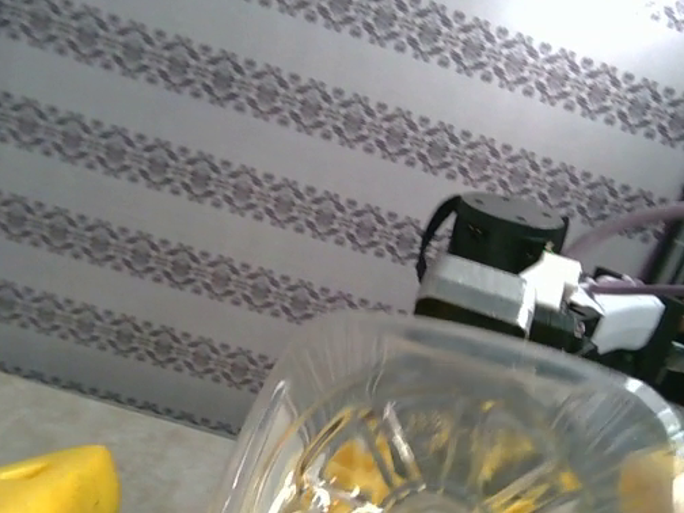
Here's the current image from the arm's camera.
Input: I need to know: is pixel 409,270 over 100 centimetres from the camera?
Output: no
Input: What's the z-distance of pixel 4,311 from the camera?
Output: 80.8 centimetres
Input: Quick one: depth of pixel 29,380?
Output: 76.2 centimetres
